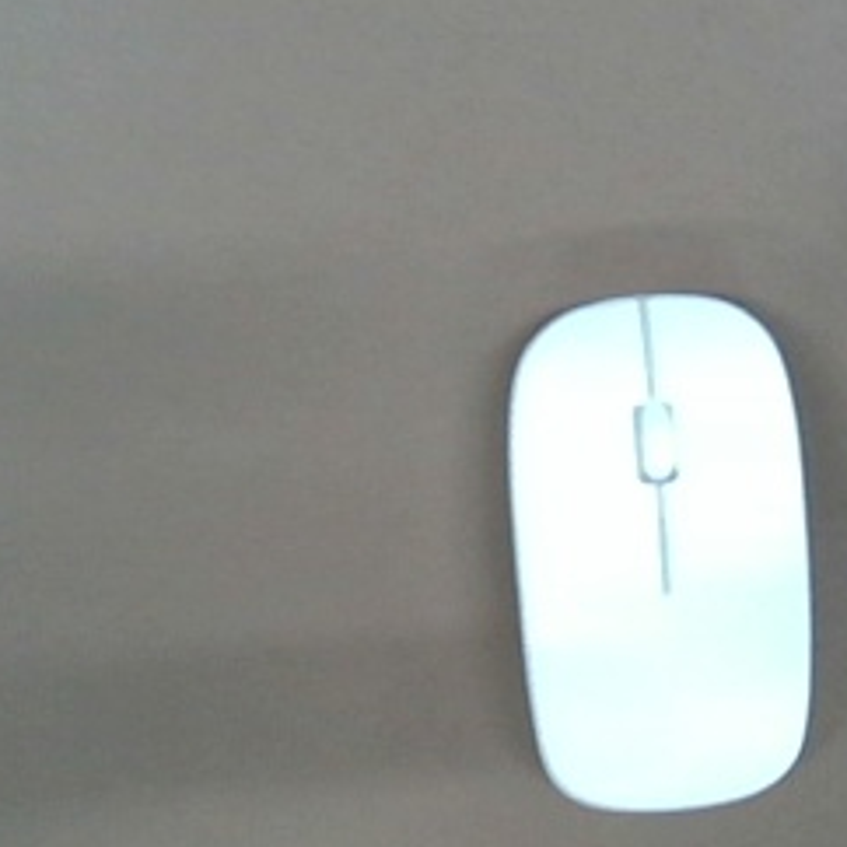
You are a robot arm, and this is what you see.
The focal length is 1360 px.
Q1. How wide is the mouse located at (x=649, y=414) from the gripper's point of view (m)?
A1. About 0.061m.

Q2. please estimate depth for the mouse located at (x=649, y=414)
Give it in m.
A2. About 0.280m.

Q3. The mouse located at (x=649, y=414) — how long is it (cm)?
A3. About 11.6cm.

